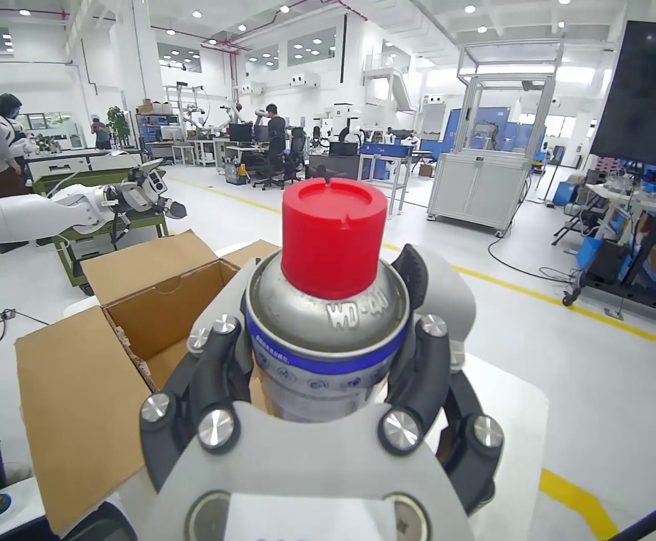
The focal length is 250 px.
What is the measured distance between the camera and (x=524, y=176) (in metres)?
2.63

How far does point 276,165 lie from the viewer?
477.0 centimetres

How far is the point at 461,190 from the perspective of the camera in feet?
10.13

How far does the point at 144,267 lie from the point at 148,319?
4.08 inches

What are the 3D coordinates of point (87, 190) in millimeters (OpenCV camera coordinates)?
(-534, -165, 517)

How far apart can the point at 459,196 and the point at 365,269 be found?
142.80 inches

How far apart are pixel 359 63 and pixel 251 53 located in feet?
10.59

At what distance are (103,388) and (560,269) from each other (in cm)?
329.2

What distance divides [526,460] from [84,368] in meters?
0.64

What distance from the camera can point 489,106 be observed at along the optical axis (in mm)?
3136

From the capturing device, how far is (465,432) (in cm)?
6.5

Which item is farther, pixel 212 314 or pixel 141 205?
pixel 141 205

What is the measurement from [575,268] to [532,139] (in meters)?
1.54

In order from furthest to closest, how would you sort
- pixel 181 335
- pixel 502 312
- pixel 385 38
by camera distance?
pixel 385 38 > pixel 502 312 > pixel 181 335

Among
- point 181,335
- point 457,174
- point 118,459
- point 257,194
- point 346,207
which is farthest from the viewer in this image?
point 257,194

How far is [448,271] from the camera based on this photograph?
9.3 centimetres

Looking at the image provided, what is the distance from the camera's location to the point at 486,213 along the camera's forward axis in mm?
2963

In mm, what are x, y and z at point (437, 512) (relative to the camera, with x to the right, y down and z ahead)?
(23, 49, 44)

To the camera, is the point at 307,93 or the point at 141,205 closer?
the point at 141,205

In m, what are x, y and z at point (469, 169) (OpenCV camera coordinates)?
(1.839, -1.174, 2.974)

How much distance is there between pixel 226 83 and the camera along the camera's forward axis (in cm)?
668.9

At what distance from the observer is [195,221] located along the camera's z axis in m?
3.00

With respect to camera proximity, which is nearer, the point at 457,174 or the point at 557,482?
the point at 557,482
